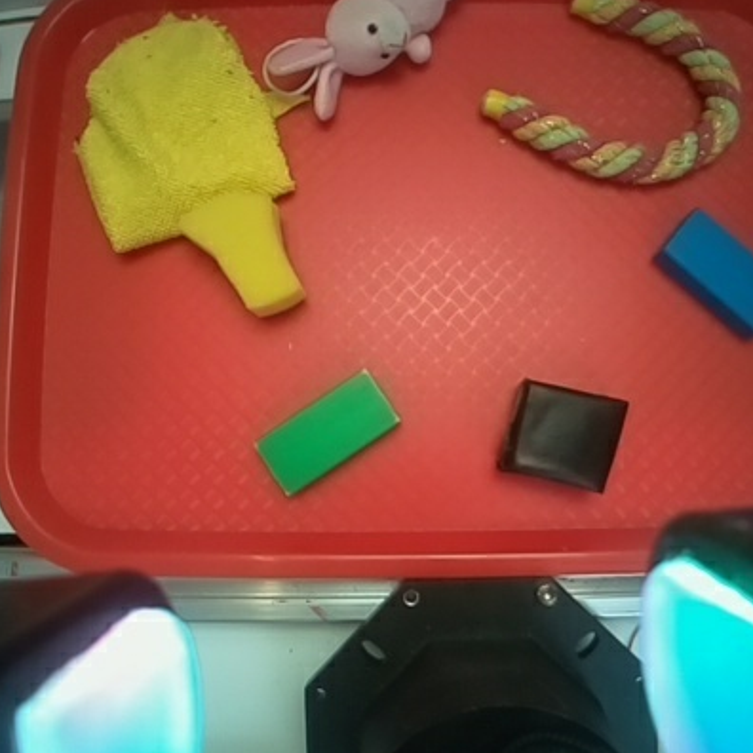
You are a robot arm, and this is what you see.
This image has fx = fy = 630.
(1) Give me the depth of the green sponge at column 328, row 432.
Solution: Estimated at 27.9 cm.
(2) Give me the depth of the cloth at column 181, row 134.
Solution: Estimated at 27.9 cm.
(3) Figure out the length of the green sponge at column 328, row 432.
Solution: Probably 6.0 cm.
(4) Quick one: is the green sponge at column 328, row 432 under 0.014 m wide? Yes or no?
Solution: No
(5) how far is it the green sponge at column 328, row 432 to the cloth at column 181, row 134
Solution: About 15.1 cm apart.
